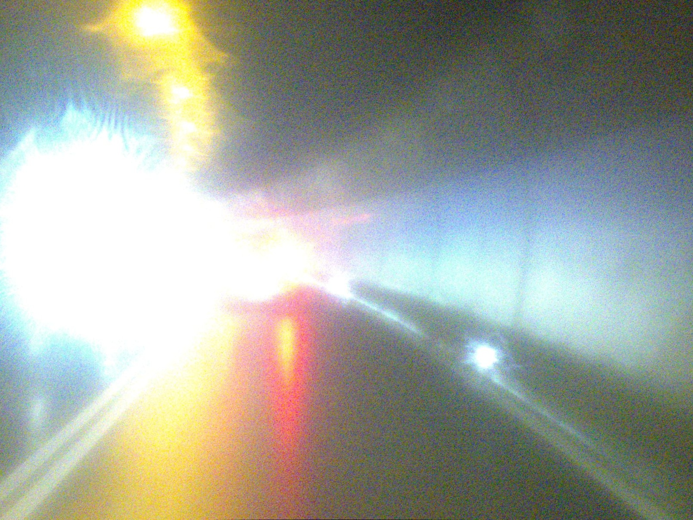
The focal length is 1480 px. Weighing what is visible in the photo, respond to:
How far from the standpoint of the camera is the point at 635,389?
14080 mm

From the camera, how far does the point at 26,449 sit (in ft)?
31.0

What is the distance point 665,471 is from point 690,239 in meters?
5.66

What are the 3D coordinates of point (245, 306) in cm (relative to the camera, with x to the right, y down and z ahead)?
(-208, 95, 3068)

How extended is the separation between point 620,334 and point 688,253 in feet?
7.16

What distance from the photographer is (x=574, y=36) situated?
17.8m

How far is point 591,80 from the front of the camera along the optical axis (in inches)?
691

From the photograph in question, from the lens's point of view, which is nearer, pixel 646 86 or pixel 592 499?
pixel 592 499

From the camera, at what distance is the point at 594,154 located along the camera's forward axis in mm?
18148

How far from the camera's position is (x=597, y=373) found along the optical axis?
15.0m

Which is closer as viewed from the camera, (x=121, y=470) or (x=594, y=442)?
(x=121, y=470)

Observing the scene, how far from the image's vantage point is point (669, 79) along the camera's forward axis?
14.2 metres

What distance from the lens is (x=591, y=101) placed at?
1789cm

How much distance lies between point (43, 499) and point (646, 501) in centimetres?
348

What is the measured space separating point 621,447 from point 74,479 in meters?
3.66

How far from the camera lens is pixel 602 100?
17365 mm

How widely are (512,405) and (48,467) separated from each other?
510 centimetres

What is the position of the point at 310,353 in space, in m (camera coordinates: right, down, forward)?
(-0.75, 1.93, 30.76)

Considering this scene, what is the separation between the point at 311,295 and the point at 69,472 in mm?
21242

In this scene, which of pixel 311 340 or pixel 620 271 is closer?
pixel 620 271

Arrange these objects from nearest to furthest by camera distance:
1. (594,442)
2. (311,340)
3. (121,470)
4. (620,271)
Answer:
(121,470) → (594,442) → (620,271) → (311,340)

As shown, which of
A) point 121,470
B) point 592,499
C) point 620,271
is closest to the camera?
point 592,499

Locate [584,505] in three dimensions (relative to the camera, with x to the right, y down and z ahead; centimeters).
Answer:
(138, 142, 864)
